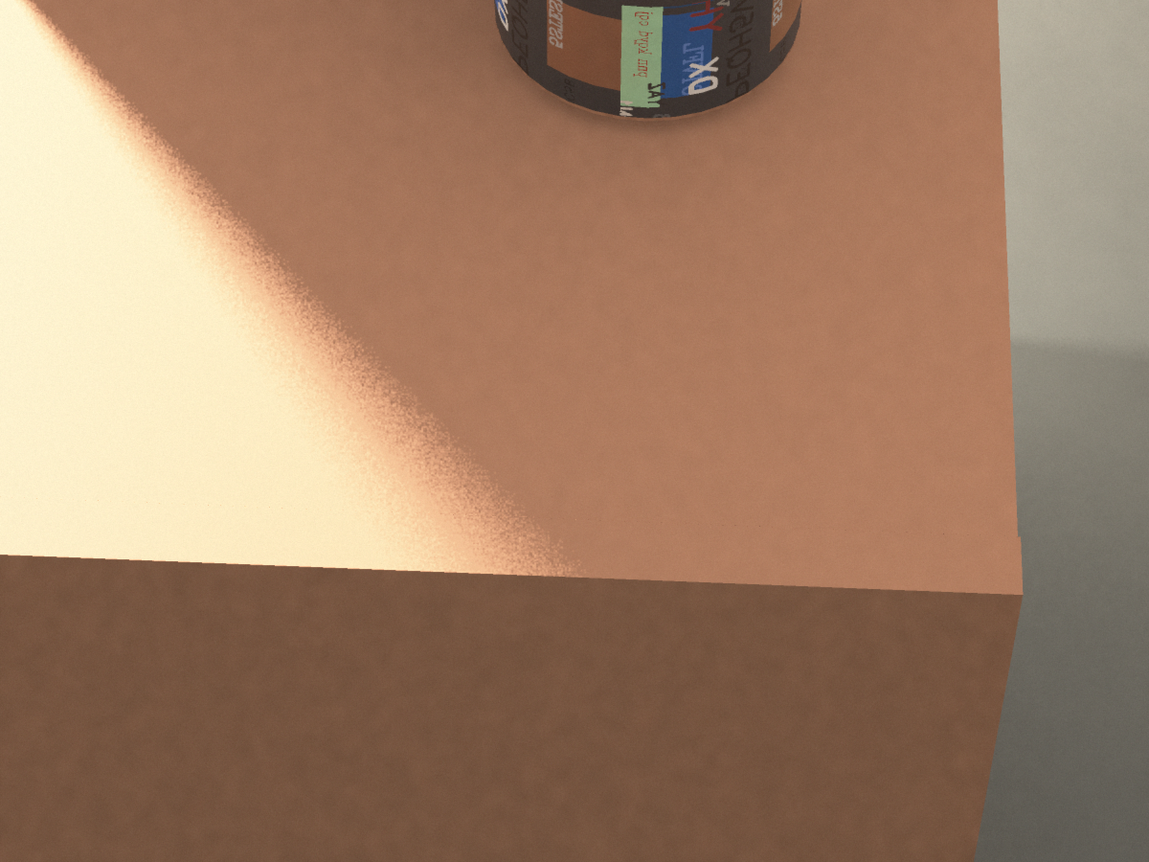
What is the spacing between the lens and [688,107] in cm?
72.6

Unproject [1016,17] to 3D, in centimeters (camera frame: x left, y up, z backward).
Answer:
(-18.0, 16.8, -140.9)

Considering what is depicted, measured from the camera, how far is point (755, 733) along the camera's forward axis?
2.303 feet

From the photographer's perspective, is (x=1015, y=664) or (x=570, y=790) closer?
(x=570, y=790)

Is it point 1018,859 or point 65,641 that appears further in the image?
point 1018,859

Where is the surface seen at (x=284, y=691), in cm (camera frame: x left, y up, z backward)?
(5.8, -5.3, -69.8)

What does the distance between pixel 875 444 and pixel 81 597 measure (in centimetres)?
15.8

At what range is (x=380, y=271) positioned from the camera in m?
0.708

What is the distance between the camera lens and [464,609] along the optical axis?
2.204 ft

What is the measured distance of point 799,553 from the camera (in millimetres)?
665

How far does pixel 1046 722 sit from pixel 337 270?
1.825 feet

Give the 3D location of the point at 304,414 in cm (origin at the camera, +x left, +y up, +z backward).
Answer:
(5.3, 0.3, -68.5)

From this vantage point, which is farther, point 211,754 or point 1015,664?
point 1015,664

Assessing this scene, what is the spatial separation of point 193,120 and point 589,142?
0.275ft

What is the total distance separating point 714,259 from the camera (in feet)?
2.329

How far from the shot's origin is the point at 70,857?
75.5 centimetres

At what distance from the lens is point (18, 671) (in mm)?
697

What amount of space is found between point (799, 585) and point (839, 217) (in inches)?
3.68

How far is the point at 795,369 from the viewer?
2.272 feet

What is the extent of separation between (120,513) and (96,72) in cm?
11.8

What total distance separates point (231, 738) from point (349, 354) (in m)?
0.085
